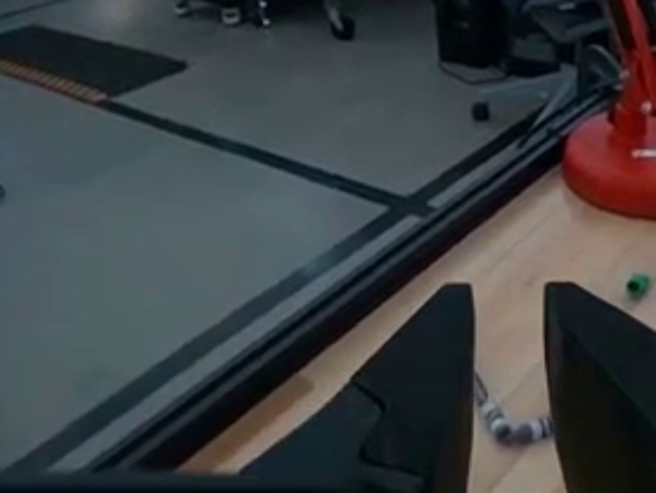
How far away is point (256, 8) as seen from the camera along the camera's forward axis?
4.160 metres

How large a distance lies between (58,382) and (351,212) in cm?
92.9

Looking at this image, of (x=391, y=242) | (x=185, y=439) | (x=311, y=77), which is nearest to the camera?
(x=185, y=439)

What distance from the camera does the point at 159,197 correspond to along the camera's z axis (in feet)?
8.608

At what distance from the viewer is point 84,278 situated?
225.3cm

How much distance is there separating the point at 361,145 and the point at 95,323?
3.703 feet

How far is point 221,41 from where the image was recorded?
4023 millimetres

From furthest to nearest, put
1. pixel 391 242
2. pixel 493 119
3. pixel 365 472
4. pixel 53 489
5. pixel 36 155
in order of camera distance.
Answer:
pixel 36 155 → pixel 493 119 → pixel 391 242 → pixel 365 472 → pixel 53 489

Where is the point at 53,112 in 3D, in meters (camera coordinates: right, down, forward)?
(-1.148, -0.577, 3.449)

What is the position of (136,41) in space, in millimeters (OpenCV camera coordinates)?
(-1005, -1101, 4237)

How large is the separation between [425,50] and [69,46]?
1.968 m

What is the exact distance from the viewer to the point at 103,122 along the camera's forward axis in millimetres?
3265

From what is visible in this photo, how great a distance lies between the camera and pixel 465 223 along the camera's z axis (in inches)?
20.82

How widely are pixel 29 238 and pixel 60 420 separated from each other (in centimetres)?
90.5

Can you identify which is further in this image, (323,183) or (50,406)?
(323,183)

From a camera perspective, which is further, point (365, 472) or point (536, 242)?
point (536, 242)

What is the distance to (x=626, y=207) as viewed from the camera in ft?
1.687

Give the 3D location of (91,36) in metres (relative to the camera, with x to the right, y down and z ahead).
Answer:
(-1.274, -1.155, 4.373)

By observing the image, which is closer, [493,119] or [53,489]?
[53,489]

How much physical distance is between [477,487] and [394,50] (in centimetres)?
340.5

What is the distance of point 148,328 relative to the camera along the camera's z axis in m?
2.006

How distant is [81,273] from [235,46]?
6.586ft

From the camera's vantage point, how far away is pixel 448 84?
314.5 centimetres
